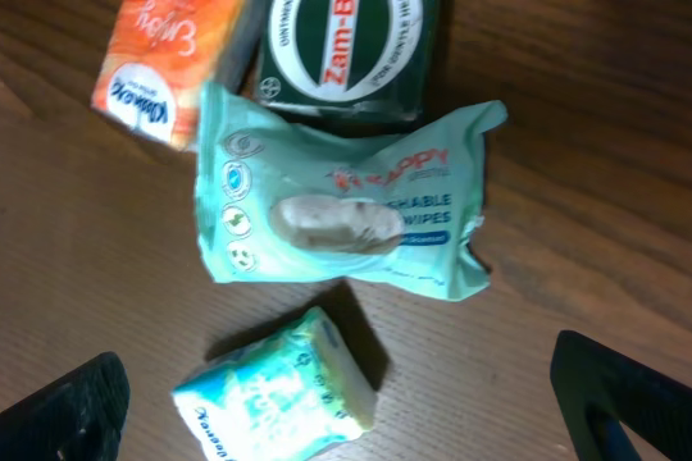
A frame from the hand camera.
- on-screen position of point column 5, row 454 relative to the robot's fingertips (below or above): Below.
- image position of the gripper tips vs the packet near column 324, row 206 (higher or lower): Lower.
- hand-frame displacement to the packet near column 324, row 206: Left 0.2 cm; up 1.7 cm; forward 6.5 cm.
